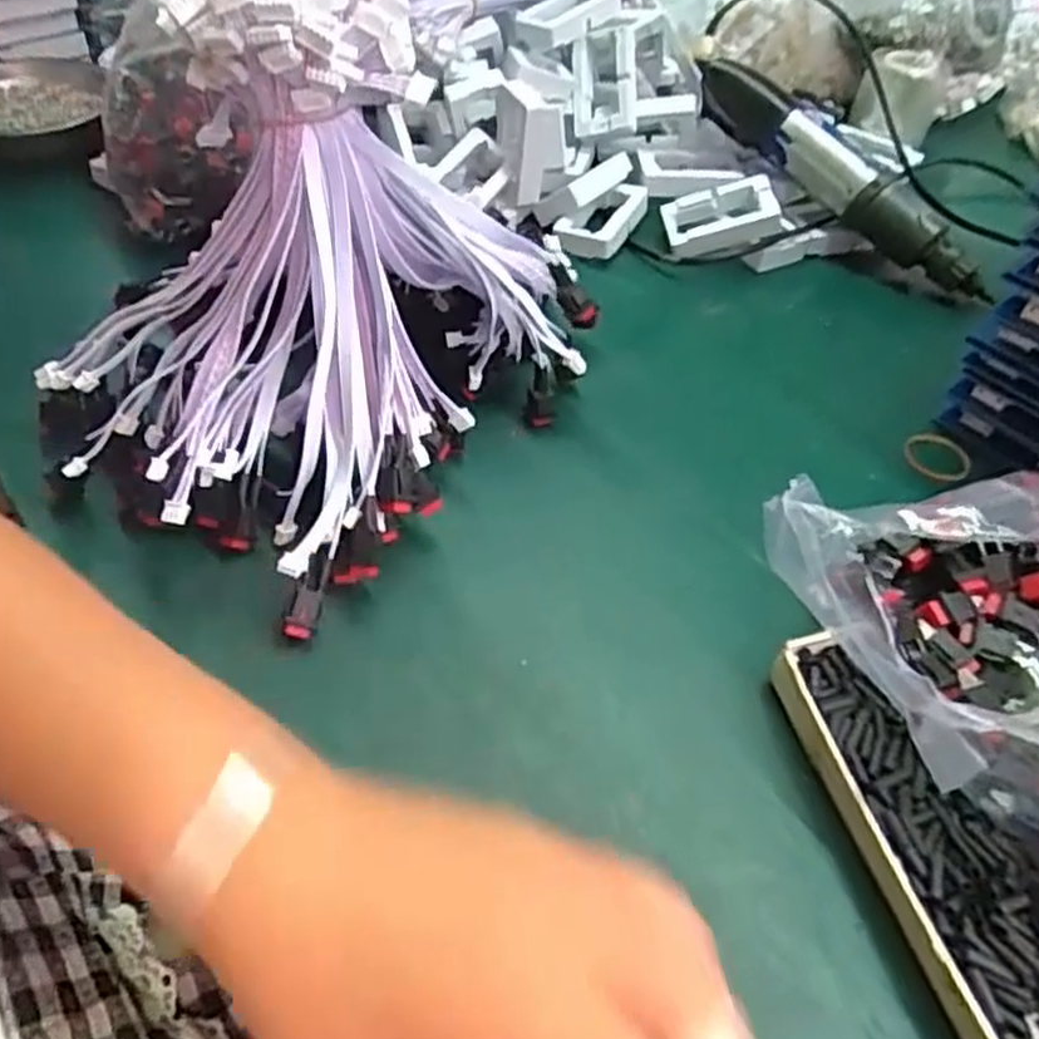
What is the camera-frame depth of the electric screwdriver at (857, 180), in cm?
56.1
